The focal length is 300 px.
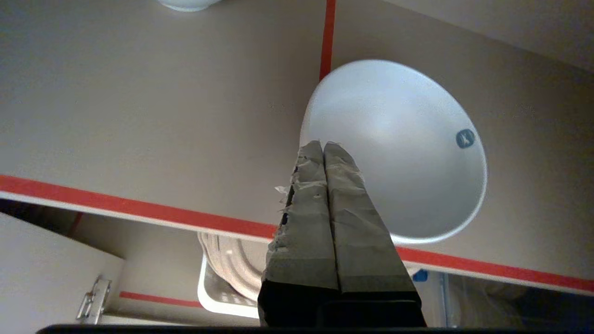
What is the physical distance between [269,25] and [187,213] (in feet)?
0.582

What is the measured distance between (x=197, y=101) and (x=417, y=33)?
239 millimetres

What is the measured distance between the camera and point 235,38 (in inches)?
9.77

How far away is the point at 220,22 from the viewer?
0.250 meters

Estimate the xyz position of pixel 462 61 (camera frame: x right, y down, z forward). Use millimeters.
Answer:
(174, -115, 314)

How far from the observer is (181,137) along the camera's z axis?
20.4cm

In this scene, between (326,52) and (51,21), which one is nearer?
(51,21)

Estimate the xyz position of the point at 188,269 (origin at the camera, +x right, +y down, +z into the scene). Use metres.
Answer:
(-0.200, 0.180, 0.547)

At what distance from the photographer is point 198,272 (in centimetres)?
54.9

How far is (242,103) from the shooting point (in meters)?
0.227

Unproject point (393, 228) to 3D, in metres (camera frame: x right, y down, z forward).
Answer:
(0.055, 0.033, 0.171)

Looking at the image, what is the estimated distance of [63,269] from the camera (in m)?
0.328

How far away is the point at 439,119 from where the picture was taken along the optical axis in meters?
0.203

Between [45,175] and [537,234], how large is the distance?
36.4 cm

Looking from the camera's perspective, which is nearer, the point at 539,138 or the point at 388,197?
the point at 388,197

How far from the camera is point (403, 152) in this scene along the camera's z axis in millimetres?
215

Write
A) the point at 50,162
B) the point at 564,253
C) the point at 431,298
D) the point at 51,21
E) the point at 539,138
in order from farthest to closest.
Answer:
the point at 431,298 > the point at 539,138 > the point at 564,253 > the point at 51,21 > the point at 50,162

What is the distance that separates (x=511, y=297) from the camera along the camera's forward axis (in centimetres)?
46.6

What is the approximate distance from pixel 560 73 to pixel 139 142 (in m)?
0.452

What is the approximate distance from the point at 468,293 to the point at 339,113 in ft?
1.362

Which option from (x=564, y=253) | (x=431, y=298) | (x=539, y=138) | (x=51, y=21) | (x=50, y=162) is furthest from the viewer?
(x=431, y=298)

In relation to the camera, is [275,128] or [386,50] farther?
[386,50]

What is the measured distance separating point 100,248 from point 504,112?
0.631m
